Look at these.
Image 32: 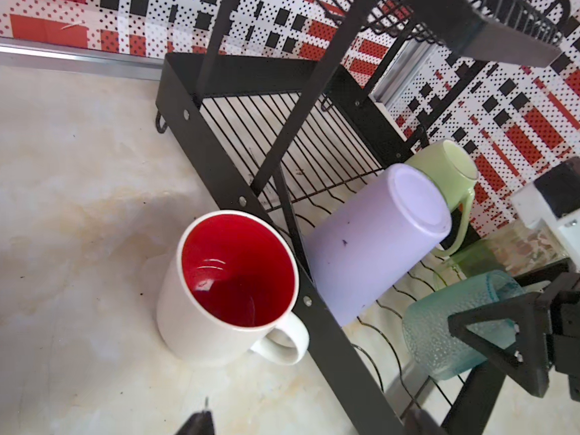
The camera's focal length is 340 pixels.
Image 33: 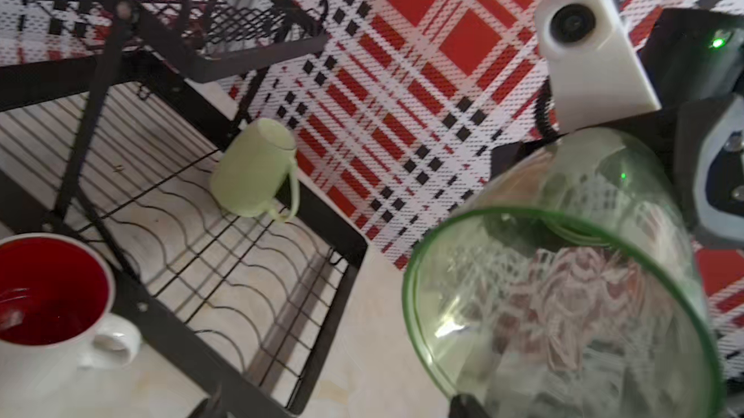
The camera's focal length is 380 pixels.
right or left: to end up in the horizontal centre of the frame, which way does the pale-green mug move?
Right.
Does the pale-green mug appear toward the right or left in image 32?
Right.
